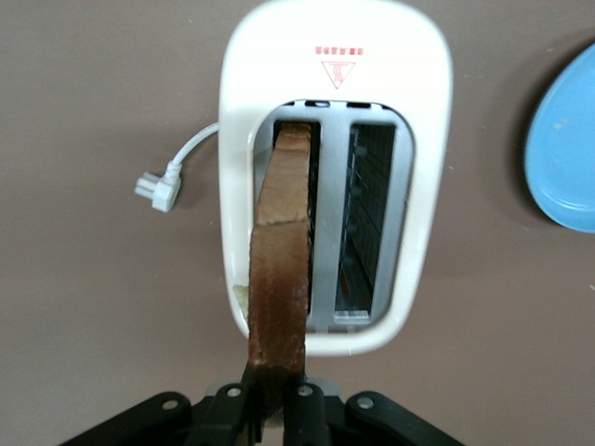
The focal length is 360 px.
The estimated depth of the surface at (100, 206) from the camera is 0.369 m.
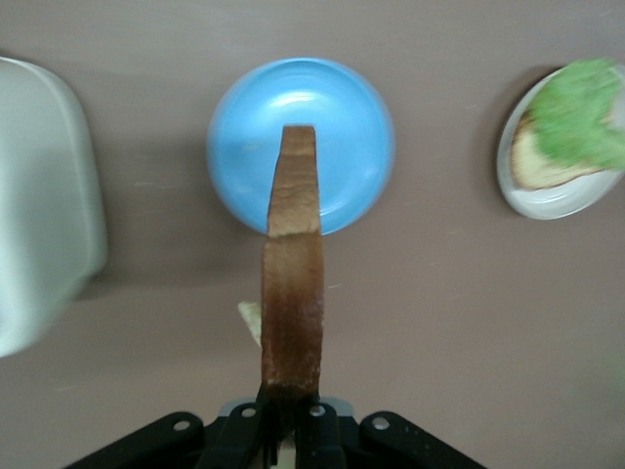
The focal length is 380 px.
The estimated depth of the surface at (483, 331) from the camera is 0.610 m.
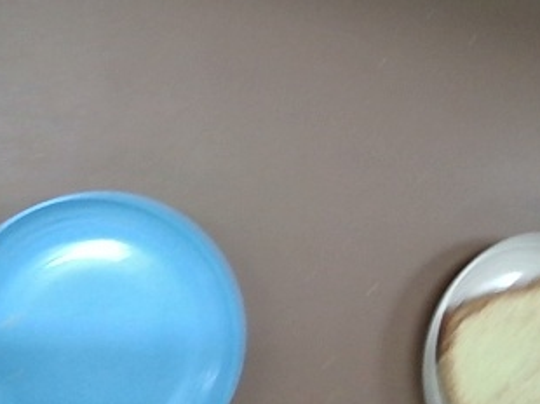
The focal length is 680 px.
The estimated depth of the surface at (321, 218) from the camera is 0.522 m.
